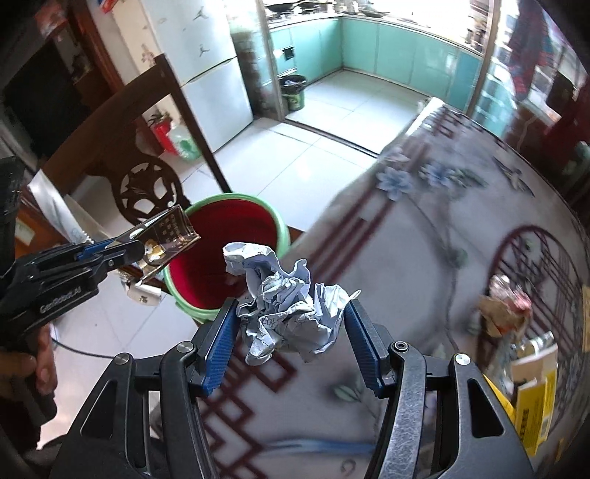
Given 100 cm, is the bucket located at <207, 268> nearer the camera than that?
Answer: yep
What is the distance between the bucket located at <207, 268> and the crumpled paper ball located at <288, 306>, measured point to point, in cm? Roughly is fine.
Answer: 46 cm
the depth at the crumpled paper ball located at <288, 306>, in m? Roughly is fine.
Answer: 0.10 m
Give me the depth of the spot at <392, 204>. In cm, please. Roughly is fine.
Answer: 29 cm
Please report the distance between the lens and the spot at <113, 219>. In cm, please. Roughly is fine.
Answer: 140 cm
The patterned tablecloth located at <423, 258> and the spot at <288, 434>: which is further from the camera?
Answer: the patterned tablecloth located at <423, 258>
